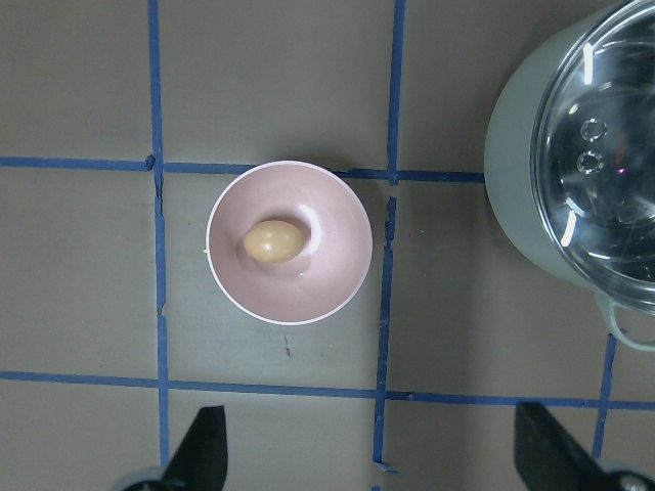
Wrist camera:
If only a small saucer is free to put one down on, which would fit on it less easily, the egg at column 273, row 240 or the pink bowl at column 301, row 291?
The pink bowl

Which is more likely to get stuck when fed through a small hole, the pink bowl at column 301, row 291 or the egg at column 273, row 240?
The pink bowl

